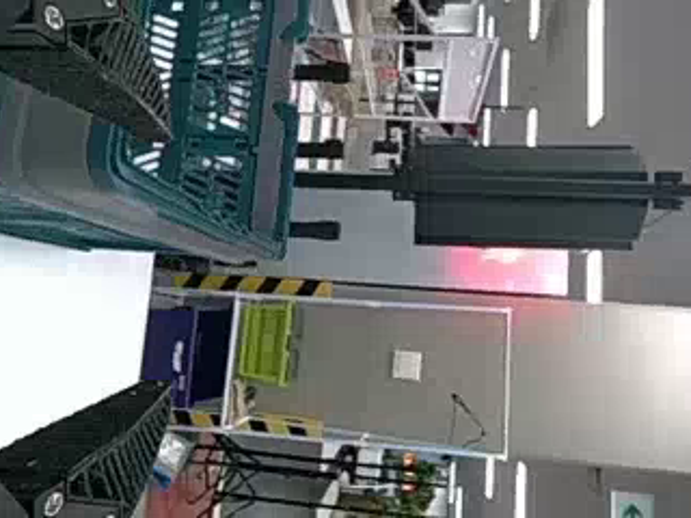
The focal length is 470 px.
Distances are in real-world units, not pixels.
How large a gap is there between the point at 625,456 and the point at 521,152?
54.02 inches

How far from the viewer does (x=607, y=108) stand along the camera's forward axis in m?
3.677

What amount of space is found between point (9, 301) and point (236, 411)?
1.599 meters

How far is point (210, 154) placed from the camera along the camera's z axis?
53.5cm

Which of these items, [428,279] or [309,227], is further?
[428,279]

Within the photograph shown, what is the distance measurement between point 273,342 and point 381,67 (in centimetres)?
148.4

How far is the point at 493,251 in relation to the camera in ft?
7.027

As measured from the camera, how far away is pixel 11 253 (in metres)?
0.474

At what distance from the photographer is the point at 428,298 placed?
2150 millimetres

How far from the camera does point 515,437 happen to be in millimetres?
1977

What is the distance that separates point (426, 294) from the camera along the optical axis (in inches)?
84.72

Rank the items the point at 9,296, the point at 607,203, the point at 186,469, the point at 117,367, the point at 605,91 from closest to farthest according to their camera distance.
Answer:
1. the point at 9,296
2. the point at 117,367
3. the point at 607,203
4. the point at 186,469
5. the point at 605,91

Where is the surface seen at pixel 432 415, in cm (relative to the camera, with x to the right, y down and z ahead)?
(38.6, 68.8, 205.1)

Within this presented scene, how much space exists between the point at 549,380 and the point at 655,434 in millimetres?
466

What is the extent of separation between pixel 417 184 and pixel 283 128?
957 mm

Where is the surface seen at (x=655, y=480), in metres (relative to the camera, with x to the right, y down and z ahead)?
(1.763, 1.259, 2.595)

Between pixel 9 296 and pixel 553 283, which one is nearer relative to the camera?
pixel 9 296

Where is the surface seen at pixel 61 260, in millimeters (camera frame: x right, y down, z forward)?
(-320, 1, 536)

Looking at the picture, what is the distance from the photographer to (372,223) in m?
2.243

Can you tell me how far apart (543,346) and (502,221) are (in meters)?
0.824

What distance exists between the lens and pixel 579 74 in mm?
4430

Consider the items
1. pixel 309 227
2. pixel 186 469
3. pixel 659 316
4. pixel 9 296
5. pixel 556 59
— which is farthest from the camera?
pixel 556 59
